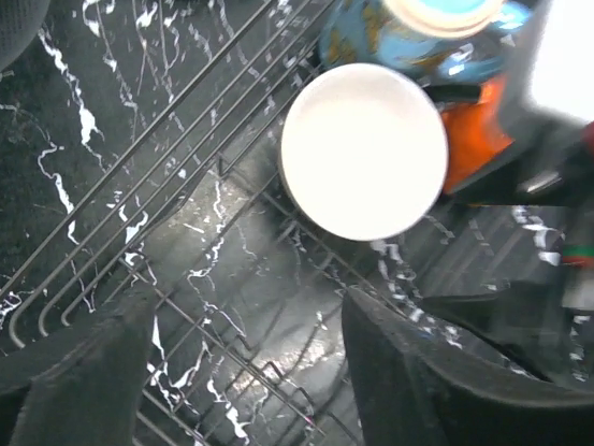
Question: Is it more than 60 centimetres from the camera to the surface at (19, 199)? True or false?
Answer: False

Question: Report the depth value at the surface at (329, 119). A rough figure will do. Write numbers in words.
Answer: Thirty-one centimetres

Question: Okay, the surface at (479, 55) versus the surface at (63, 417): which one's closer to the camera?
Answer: The surface at (63, 417)

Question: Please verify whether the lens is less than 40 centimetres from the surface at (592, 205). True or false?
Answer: True

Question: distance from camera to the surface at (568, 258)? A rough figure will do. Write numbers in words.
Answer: Sixteen centimetres

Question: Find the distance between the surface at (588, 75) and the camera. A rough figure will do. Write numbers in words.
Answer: Twelve centimetres

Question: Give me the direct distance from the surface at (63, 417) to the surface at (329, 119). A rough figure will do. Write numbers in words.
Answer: Twenty-six centimetres

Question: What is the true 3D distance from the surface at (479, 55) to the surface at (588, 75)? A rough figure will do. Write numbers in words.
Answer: Thirty-four centimetres

